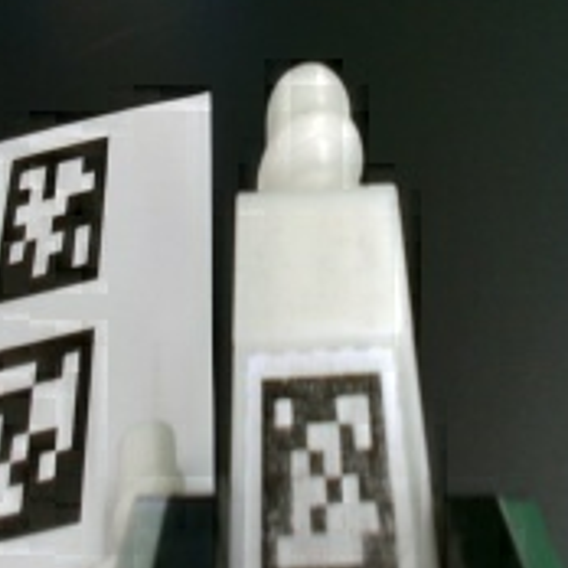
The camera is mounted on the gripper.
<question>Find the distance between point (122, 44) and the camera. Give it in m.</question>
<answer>0.279 meters.</answer>
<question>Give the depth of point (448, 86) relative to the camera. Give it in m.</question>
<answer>0.248 meters.</answer>
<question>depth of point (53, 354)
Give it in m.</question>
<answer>0.221 meters.</answer>
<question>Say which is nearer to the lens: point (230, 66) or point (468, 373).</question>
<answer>Point (468, 373).</answer>
